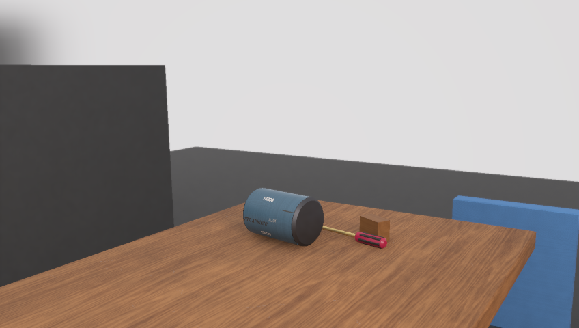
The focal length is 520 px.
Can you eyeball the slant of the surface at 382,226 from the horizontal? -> 90°
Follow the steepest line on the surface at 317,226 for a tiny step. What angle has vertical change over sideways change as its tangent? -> 90°
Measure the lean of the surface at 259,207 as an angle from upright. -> 28°
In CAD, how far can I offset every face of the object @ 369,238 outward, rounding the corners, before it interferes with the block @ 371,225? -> 4 mm
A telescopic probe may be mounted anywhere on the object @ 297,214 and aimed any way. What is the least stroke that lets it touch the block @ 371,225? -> 61 mm
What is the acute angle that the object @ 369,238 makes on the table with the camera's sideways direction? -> 44°
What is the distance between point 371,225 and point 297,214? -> 125 mm
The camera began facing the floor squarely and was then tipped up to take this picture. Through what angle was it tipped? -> 80°
